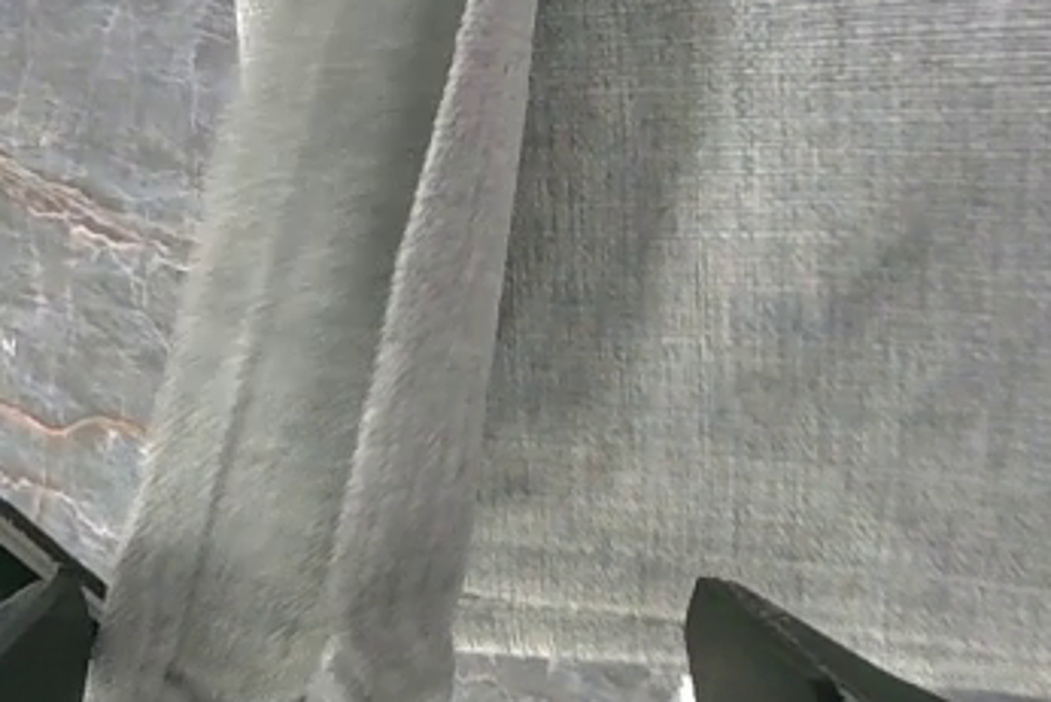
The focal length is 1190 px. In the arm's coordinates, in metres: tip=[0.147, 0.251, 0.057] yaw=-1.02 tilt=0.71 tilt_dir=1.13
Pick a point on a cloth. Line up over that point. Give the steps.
Cloth: pixel (937, 256)
Spot straight below the gripper: (405, 592)
Error right in the image: about 0.058 m
Error up in the image: about 0.041 m
Image right, in the arm's axes = (cos(yaw), sin(yaw)) = (cos(-1.02), sin(-1.02)) = (0.523, -0.852)
Image up, in the arm's axes = (-sin(yaw), cos(yaw)) = (0.852, 0.523)
Move = error right * image right + error up * image up = 0.058 * (0.523, -0.852) + 0.041 * (0.852, 0.523) = (0.065, -0.028) m
Target = tip + move = (0.147, 0.251) + (0.065, -0.028) = (0.212, 0.223) m
Length of the move = sqrt(0.065^2 + (-0.028)^2) = 0.071 m
Lined up before moving (within 0.02 m)? 0.071 >= 0.02, so no
